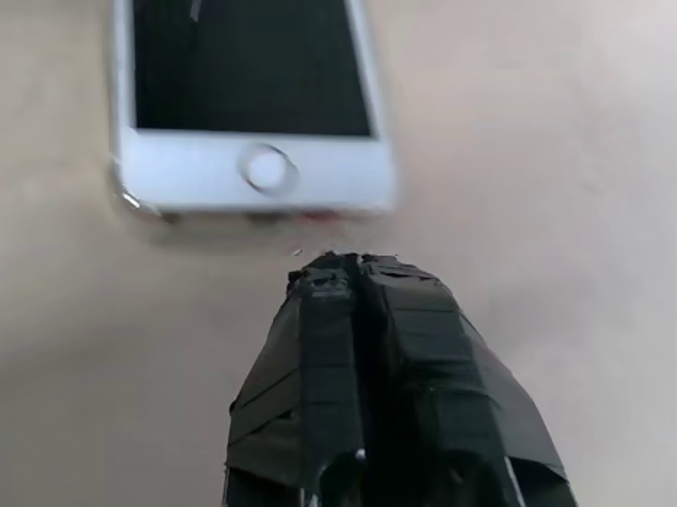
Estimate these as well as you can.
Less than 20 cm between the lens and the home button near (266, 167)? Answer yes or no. Yes.
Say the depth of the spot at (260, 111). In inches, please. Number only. 4.8
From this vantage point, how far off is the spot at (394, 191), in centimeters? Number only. 12.7
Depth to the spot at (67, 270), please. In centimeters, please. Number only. 10.2
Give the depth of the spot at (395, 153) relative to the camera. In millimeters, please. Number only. 130
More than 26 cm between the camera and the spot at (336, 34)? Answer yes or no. No.
